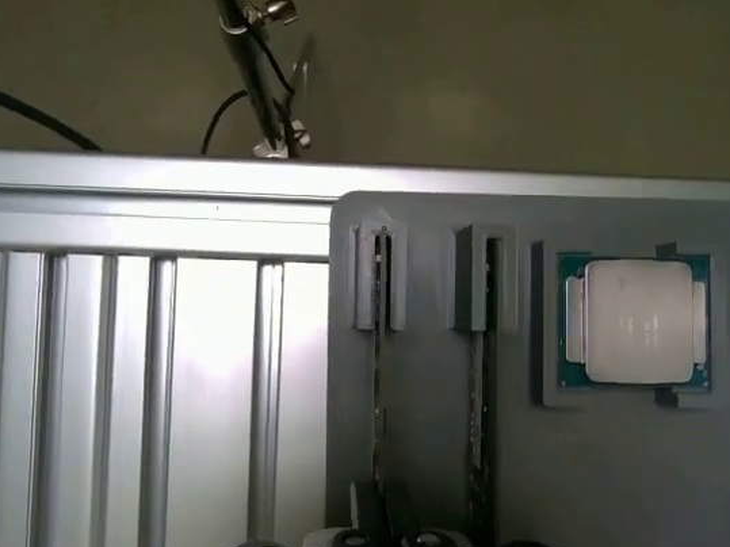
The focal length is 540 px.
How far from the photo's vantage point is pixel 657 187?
0.207m

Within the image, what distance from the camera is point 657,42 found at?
1.165 meters

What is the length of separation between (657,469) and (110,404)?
200mm

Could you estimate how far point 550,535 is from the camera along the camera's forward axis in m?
0.186

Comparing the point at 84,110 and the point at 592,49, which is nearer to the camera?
the point at 84,110

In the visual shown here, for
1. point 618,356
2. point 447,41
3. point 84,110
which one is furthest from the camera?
point 447,41

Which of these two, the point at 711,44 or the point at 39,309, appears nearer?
the point at 39,309

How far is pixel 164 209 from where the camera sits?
196 mm

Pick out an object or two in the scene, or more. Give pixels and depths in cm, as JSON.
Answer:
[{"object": "square processor chip", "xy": [637, 322], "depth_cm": 18.2}, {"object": "ram", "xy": [378, 360], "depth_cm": 18.6}, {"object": "grey holder tray", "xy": [610, 497], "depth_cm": 18.9}]

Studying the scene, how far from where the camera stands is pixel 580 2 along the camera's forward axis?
115.8 cm

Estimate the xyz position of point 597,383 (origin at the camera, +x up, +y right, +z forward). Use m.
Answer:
(-0.038, 0.080, 0.185)

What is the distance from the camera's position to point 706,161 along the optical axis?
3.756ft

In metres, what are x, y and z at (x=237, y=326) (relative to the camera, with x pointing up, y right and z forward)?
(-0.020, -0.048, 0.196)

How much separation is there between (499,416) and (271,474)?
0.282ft

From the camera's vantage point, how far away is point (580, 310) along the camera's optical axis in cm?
18.2

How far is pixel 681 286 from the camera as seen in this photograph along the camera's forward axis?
0.185m

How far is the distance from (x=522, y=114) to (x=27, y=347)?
3.584ft

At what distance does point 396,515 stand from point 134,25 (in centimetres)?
119.7
